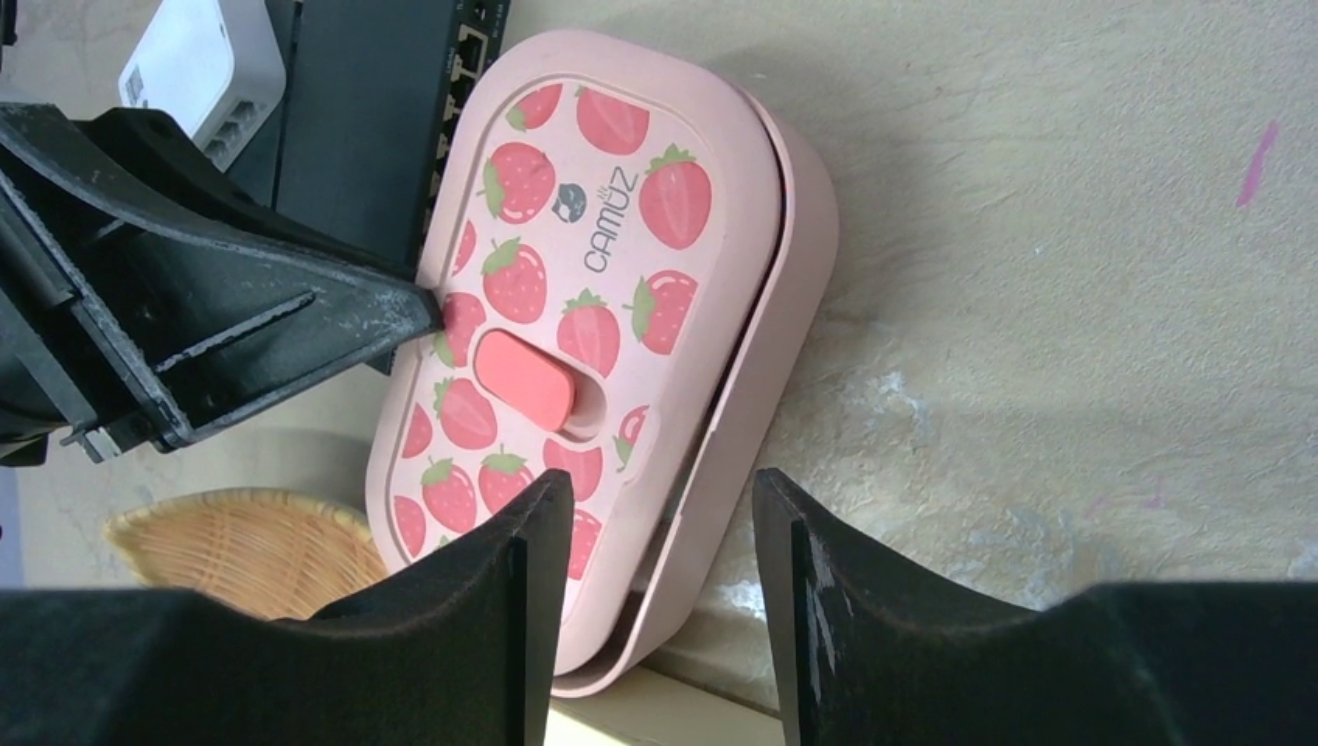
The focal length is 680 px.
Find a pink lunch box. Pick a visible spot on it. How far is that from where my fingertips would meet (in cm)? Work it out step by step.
Where the fingertips would meet: pixel (663, 502), depth ≈ 14.8 cm
Pink lunch box: pixel (628, 255), depth ≈ 17.6 cm
Ahead = object depth - fingertip depth = 17.6 - 14.8 = 2.8 cm
Right of the fingertips ≈ -0.9 cm
Down from the fingertips ≈ -5.9 cm
Distance = √(ahead² + right² + down²) = √(2.8² + (-0.9)² + (-5.9)²) = 6.6 cm
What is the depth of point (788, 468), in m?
0.209
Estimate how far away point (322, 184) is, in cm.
29.0
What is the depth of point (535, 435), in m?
0.193
